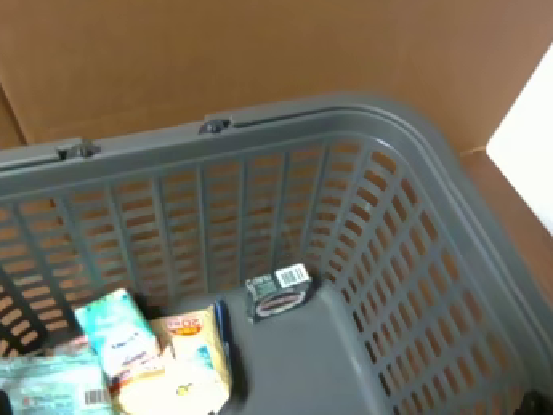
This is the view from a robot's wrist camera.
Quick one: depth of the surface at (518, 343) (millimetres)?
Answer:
In camera coordinates, the surface at (518, 343) has a depth of 335 mm.
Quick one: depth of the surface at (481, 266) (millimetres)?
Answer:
In camera coordinates, the surface at (481, 266) has a depth of 359 mm.
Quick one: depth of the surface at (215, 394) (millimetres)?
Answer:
In camera coordinates, the surface at (215, 394) has a depth of 482 mm.
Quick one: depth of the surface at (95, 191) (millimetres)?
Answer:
In camera coordinates, the surface at (95, 191) has a depth of 395 mm.
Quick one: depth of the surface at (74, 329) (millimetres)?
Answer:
In camera coordinates, the surface at (74, 329) has a depth of 529 mm.
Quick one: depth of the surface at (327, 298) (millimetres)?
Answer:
In camera coordinates, the surface at (327, 298) has a depth of 588 mm.
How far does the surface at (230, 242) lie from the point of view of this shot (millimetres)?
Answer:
The estimated depth of the surface at (230, 242) from the camera is 507 mm.
